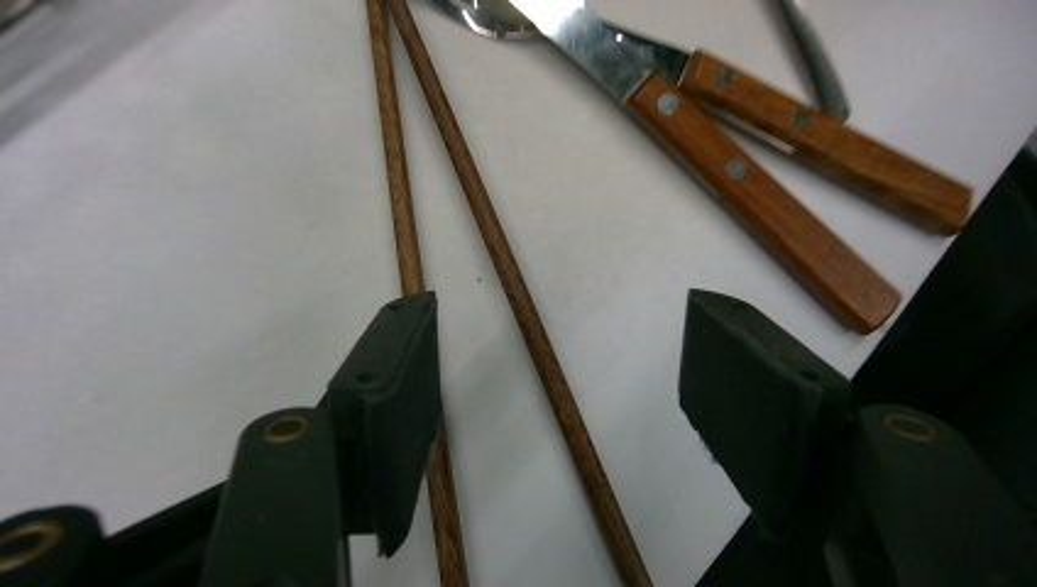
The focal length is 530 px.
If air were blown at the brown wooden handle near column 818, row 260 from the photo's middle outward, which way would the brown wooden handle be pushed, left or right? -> right
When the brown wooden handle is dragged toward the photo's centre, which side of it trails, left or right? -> right
